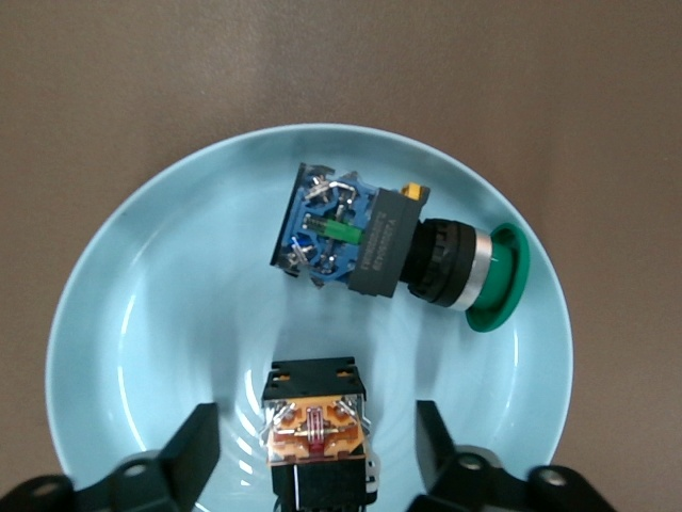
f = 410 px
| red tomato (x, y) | Not in this picture |
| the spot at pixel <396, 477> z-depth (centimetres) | 17.3 |
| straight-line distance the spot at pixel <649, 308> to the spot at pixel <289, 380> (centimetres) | 15.2 |
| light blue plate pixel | <128, 320> |
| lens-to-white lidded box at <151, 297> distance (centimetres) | Not in view |
